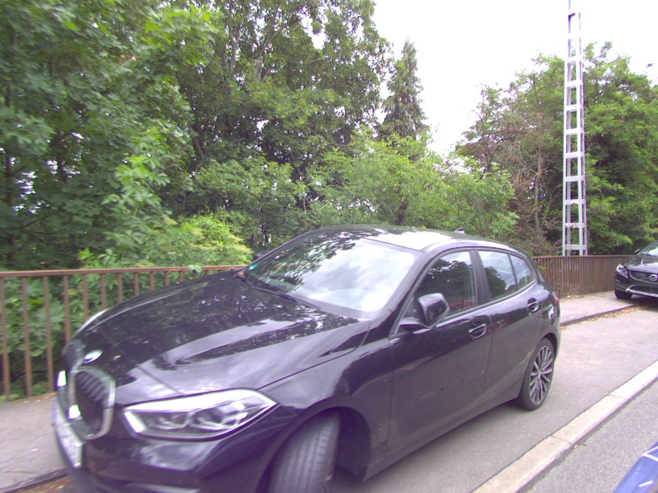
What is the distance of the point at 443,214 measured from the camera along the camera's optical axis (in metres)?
12.5

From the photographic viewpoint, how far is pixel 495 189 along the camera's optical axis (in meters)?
12.1

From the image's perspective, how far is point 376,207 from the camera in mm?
10283

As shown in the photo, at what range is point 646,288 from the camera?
9704 millimetres

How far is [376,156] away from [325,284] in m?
6.14

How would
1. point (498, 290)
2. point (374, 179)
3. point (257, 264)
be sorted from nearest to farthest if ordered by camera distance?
point (257, 264)
point (498, 290)
point (374, 179)

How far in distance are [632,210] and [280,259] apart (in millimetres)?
18788

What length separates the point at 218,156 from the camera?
43.4ft

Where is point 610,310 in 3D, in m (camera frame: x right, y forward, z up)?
(5.44, 8.66, -1.20)

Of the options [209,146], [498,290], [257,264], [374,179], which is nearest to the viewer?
[257,264]

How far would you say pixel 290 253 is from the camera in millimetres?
3587

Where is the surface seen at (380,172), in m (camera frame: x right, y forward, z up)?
(1.18, 10.07, 1.66)

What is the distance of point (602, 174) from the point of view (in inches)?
696

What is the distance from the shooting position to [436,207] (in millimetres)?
12197

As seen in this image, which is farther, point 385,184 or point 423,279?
point 385,184

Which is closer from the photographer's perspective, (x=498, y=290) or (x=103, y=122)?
(x=498, y=290)

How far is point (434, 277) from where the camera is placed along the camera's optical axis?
11.3 feet

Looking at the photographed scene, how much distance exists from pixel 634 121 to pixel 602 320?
39.2ft

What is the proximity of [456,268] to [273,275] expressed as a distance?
57.6 inches

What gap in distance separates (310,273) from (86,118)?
145 inches

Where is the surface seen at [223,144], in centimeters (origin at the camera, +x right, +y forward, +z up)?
(-331, 1341, 308)

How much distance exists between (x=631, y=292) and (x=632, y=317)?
8.87ft
